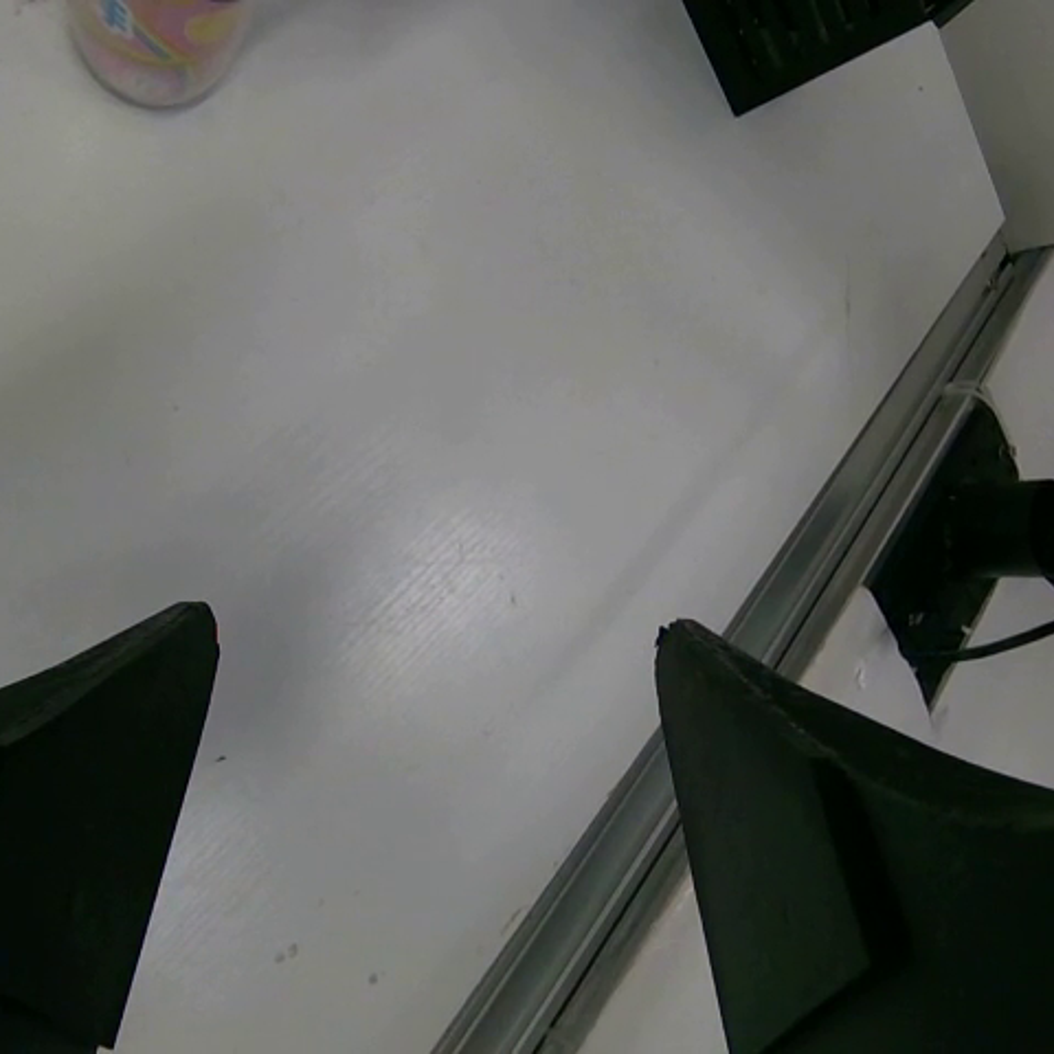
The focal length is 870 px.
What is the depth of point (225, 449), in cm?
30.6
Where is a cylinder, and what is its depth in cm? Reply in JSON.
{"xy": [159, 40], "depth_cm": 25.4}
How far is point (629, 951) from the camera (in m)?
0.41
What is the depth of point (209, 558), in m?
0.30
